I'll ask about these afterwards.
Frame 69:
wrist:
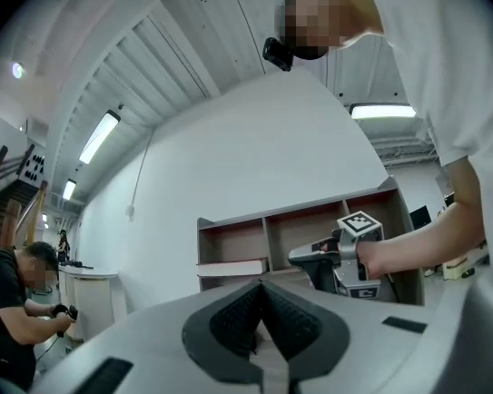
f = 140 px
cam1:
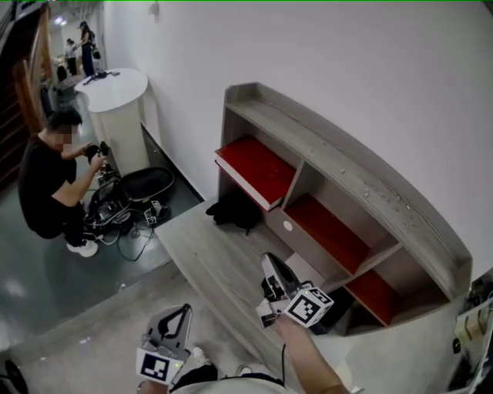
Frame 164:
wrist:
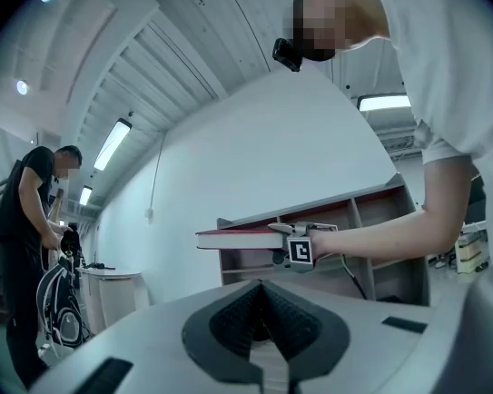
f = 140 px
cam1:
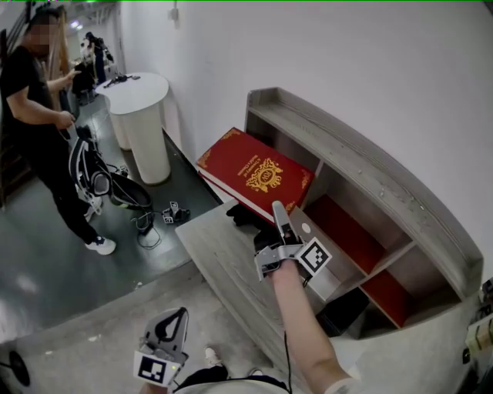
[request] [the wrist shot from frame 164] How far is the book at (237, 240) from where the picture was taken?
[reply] 36.2cm
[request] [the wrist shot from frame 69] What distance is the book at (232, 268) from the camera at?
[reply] 45.2cm
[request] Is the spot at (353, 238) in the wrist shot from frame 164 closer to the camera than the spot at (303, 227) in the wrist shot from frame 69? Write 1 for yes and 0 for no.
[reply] 1
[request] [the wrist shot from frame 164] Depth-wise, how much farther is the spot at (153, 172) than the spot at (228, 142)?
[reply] 52.1cm
